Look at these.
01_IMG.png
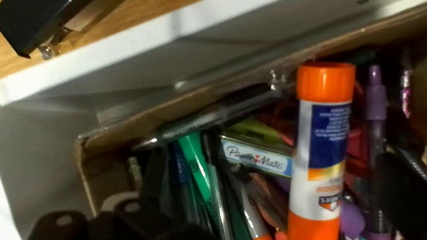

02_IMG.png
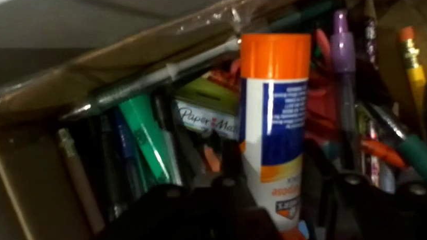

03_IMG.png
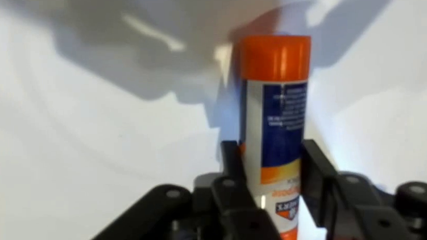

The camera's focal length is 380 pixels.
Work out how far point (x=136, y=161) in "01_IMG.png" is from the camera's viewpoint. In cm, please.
About 22.5 cm from the camera.
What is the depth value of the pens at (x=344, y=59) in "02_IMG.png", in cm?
Estimated at 16.9 cm.
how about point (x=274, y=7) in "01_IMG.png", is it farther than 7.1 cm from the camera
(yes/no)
Yes.
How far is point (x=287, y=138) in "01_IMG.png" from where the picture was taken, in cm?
It's about 20.4 cm away.
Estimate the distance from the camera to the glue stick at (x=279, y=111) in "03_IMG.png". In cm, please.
Estimated at 14.9 cm.
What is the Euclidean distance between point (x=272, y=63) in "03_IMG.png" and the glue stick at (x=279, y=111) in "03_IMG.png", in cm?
The distance is about 1.9 cm.
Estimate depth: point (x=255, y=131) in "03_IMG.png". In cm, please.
Looks like 15.3 cm.
